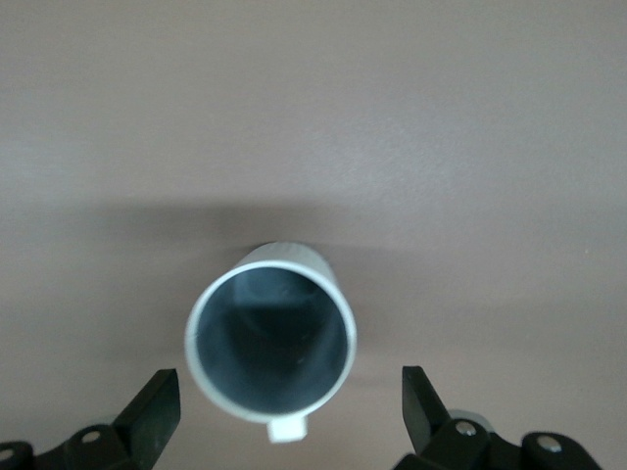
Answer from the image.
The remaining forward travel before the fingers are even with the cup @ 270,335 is 111mm.
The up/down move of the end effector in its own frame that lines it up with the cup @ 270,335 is 25mm down.
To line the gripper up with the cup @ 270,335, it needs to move 21mm left.
